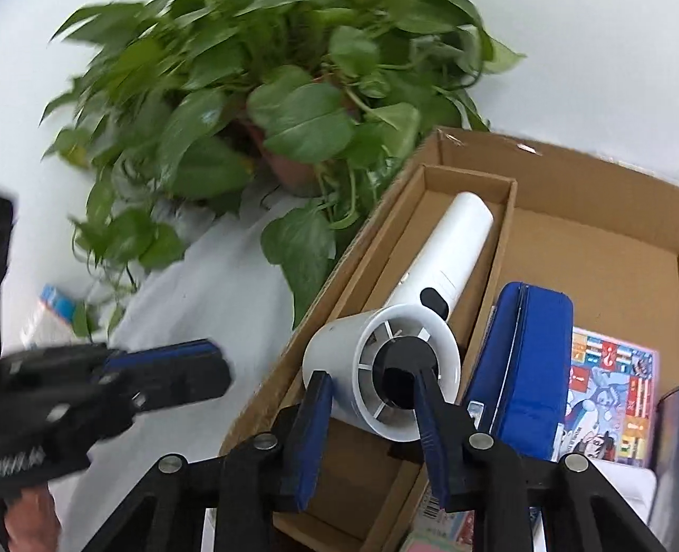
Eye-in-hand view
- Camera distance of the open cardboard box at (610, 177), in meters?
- 0.191 m from the camera.
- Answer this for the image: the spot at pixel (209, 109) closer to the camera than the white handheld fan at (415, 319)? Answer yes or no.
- no
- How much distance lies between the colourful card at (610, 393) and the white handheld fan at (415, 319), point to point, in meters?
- Just about 0.127 m.
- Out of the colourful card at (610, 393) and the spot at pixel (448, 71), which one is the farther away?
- The spot at pixel (448, 71) sits farther back.
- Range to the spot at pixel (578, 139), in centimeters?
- It's 28.2 cm away.
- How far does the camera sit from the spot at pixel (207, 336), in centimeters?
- Its depth is about 28.4 cm.
